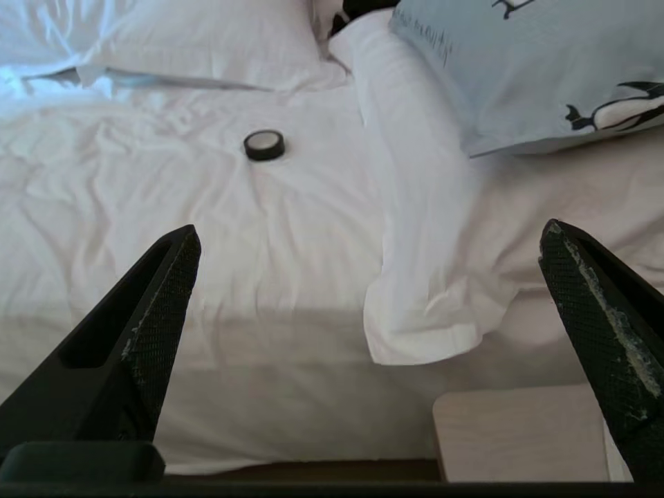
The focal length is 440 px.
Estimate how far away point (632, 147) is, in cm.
34.8
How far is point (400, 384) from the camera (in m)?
0.432
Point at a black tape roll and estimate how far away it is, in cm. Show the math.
Pixel: (264, 142)
Endpoints: (244, 148), (284, 142)
Apparent span = sqrt((284 - 244)**2 + (148 - 142)**2) = 40 px
Physical span ~ 5.4 cm
Depth = focal length * physical span / apparent span = 440 * 5.4 / 40 = 59.4 cm
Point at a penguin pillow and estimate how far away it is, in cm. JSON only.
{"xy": [566, 73], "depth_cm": 30.1}
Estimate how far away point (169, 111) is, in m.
0.738
